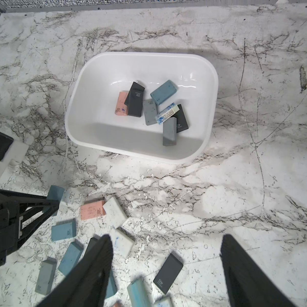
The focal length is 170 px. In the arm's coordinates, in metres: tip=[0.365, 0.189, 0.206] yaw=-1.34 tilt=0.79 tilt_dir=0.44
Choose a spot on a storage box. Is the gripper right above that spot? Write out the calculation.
Storage box: pixel (141, 54)
Where the gripper would land: (194, 221)
Offset right in the image ≈ -0.073 m
Offset up in the image ≈ 0.249 m
Image right, in the arm's axes = (cos(yaw), sin(yaw)) = (cos(-1.34), sin(-1.34)) = (0.229, -0.973)
Image up, in the arm's axes = (-sin(yaw), cos(yaw)) = (0.973, 0.229)
Move = offset right · image right + offset up · image up = -0.073 · (0.229, -0.973) + 0.249 · (0.973, 0.229) = (0.226, 0.128) m
Goal = tip + move = (0.365, 0.189) + (0.226, 0.128) = (0.591, 0.317) m
Distance to move = √(0.226² + 0.128²) = 0.260 m
Lined up (within 0.02 m)? 0.260 ≥ 0.02, so no
